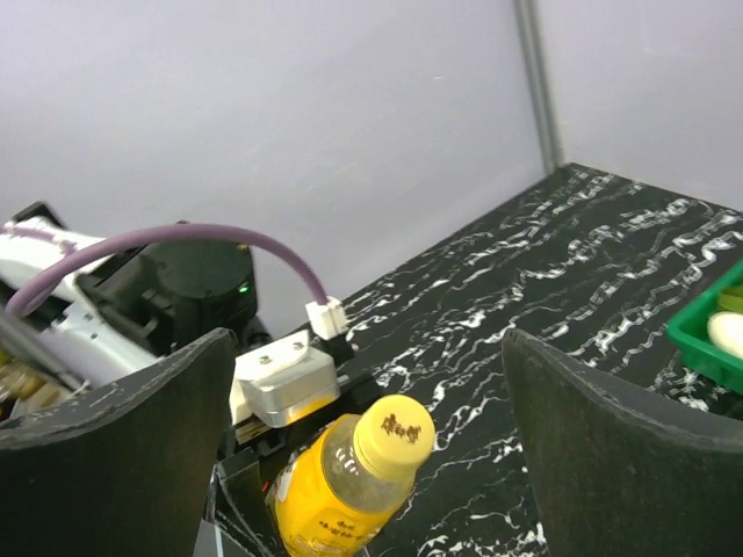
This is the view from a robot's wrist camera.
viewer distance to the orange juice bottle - 20.5 centimeters
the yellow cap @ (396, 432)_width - 3.4 centimeters
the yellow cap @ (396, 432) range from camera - 18.2 centimeters
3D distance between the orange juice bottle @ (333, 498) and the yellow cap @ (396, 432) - 5.2 centimeters
